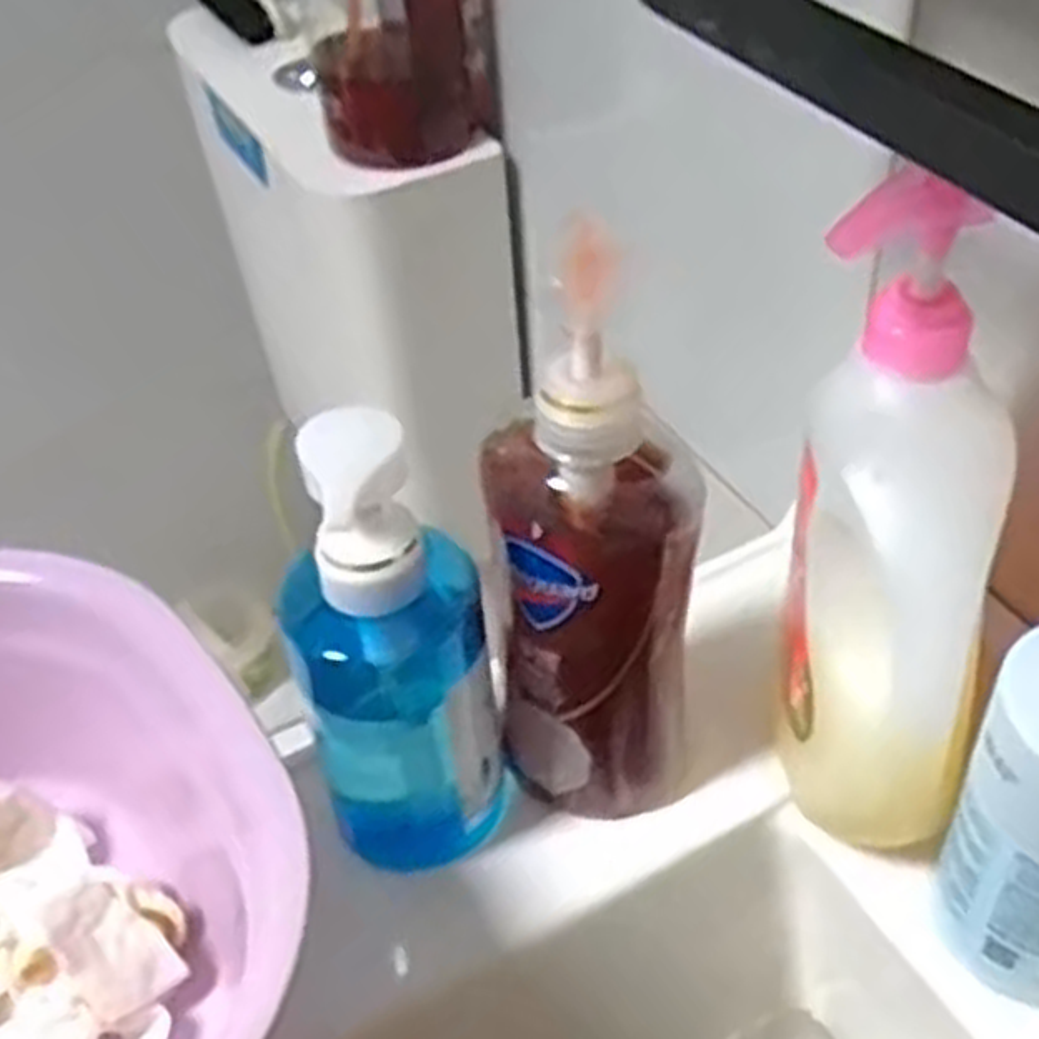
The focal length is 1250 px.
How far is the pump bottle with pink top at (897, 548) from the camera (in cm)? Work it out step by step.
Endpoints: (941, 178), (863, 849)
True span ≈ 23.7 cm
Apparent span = √((941 - 863)² + (849 - 178)²) = 676 px
Depth = focal length · true span / apparent span = 1250 · 23.7 / 676 = 43.8 cm
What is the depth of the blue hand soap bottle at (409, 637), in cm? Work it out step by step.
Endpoints: (326, 410), (460, 860)
True span ≈ 16.5 cm
Apparent span = √((460 - 326)² + (860 - 410)²) = 470 px
Depth = focal length · true span / apparent span = 1250 · 16.5 / 470 = 43.9 cm
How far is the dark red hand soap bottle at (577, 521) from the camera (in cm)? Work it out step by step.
Endpoints: (577, 224), (637, 815)
True span ≈ 21.2 cm
Apparent span = √((637 - 577)² + (815 - 224)²) = 594 px
Depth = focal length · true span / apparent span = 1250 · 21.2 / 594 = 44.6 cm
